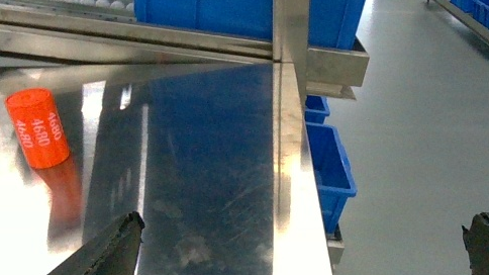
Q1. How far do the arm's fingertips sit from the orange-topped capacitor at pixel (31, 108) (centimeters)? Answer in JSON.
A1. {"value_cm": 42.2}

